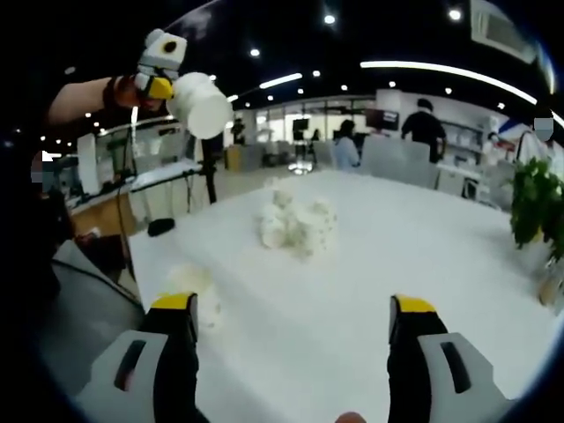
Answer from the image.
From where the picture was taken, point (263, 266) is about 33.9 centimetres away.
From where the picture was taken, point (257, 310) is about 24.3 centimetres away.
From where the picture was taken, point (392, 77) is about 310.3 centimetres away.
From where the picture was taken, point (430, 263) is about 30.3 centimetres away.
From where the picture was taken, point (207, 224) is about 51.0 centimetres away.
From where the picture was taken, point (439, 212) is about 54.2 centimetres away.
